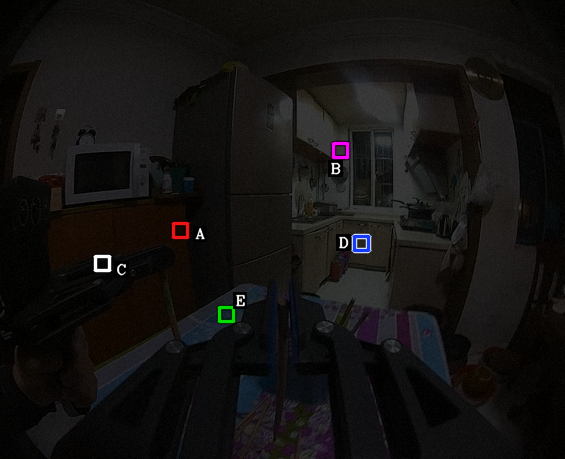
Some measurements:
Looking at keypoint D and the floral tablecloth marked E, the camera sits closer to the floral tablecloth marked E.
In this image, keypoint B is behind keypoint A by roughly 2.36 m.
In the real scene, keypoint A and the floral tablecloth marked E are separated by 0.58 m, point to point.
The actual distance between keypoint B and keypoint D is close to 1.58 m.
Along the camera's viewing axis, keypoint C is 0.14 m out.
